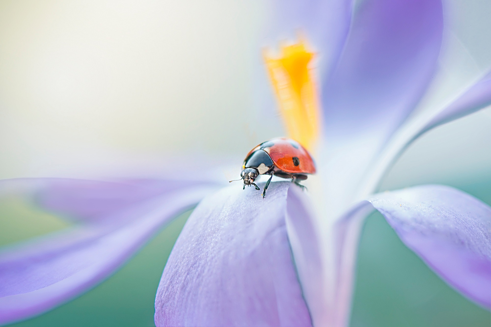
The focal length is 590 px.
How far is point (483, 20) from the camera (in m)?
0.065
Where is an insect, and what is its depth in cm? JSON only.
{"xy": [277, 162], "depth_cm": 5.1}
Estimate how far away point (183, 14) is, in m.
0.089
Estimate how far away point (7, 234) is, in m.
0.079
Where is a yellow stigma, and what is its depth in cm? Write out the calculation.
Position in the image: (296, 93)
Edge pixels: (286, 45), (308, 150)
Span in pixels = sqrt((308 - 286)^2 + (150 - 45)^2) = 107 px
True span: about 1.2 cm
Depth = focal length * true span / span in pixels = 590 * 1.2 / 107 = 6.6 cm
